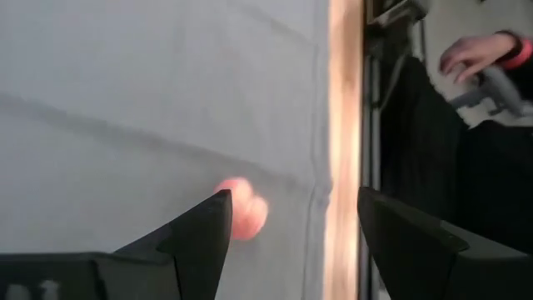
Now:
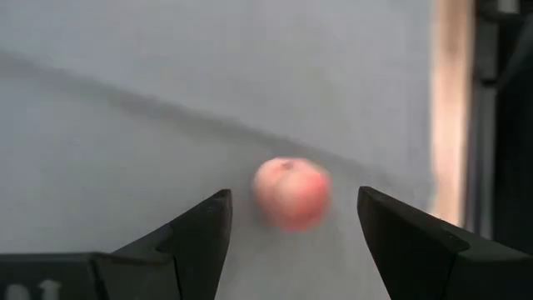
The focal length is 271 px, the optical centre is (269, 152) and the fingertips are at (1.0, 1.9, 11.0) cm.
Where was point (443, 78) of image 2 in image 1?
[343, 101]
